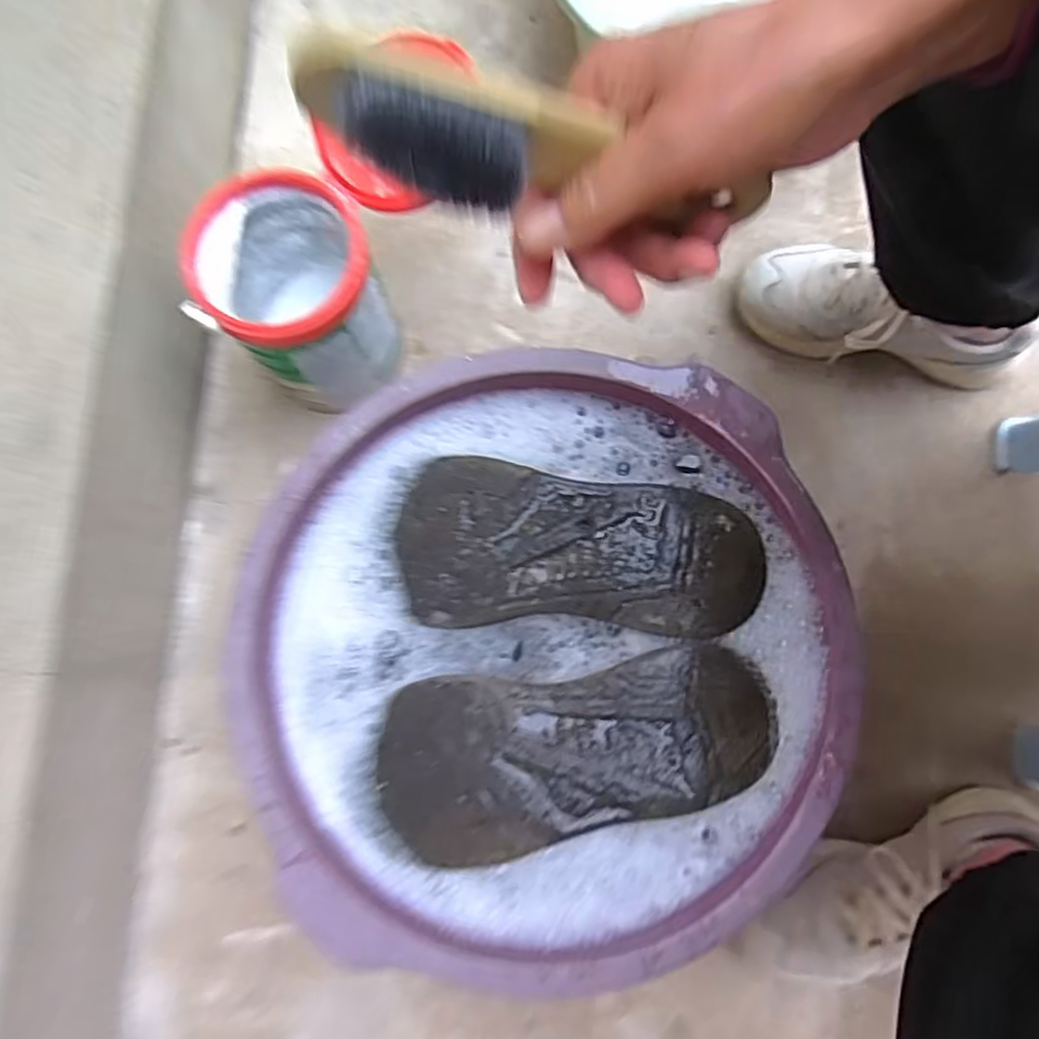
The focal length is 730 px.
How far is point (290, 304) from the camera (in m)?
0.543
